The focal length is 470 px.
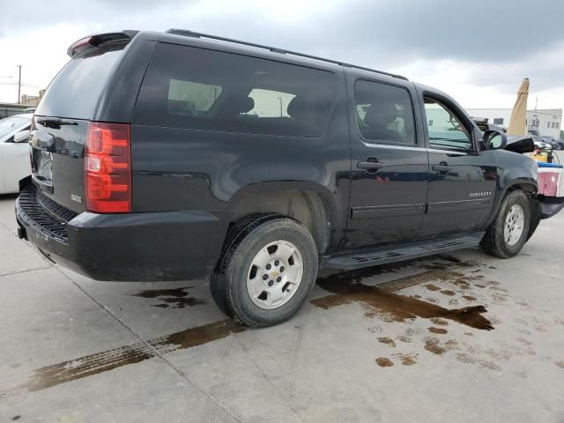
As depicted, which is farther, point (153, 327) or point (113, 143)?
point (153, 327)

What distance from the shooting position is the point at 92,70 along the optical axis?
2963 mm

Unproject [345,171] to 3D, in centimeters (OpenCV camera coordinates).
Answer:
(47, -30, 347)

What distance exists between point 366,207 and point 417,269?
5.15 ft

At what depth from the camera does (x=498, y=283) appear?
454 cm

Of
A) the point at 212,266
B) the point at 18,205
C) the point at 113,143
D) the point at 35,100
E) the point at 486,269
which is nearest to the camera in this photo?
the point at 113,143

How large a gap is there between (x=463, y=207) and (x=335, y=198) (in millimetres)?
1818

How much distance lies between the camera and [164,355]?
2848 millimetres

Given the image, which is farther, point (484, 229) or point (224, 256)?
point (484, 229)

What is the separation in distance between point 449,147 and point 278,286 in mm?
2340

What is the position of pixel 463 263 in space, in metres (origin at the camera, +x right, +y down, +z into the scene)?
(2.02, 0.58, 5.21)

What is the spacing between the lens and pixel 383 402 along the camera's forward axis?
242 centimetres

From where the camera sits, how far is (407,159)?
3.93 metres

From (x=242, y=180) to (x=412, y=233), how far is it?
196cm

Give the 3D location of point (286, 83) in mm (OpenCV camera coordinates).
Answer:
(34, -901, 3281)

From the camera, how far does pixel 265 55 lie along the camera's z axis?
3.18 metres

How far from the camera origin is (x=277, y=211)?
11.4ft

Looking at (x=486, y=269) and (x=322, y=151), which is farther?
(x=486, y=269)

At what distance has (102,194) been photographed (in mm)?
2549

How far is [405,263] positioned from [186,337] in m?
2.82

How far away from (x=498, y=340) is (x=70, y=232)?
112 inches

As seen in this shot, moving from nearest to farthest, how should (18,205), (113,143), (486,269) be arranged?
(113,143) → (18,205) → (486,269)

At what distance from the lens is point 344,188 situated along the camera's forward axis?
3.49 m
